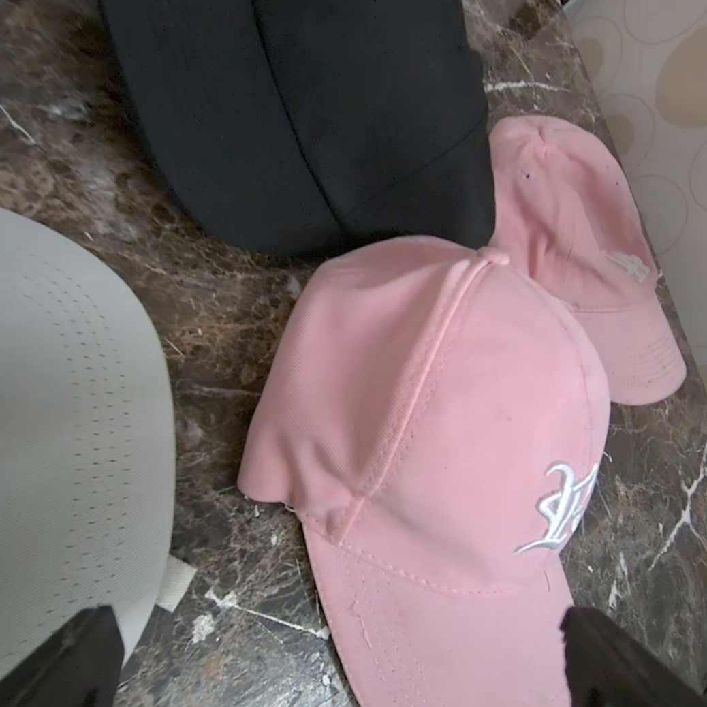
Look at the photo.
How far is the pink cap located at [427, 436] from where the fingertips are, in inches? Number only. 3.3
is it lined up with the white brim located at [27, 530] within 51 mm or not No.
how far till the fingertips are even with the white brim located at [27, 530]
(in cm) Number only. 4.2
